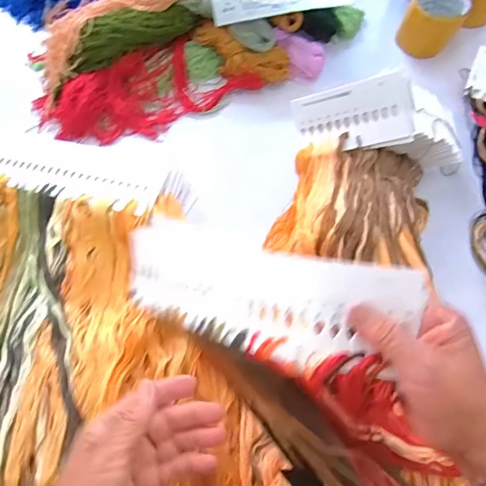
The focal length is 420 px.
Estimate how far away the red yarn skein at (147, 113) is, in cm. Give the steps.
Edge pixels: (34, 109), (266, 83)
True size ≈ 36.6 cm
Apparent size = sqrt((266 - 34)^2 + (109 - 83)^2) = 233 px
Distance = focal length * true size / apparent size = 420 * 36.6 / 233 = 66.0 cm
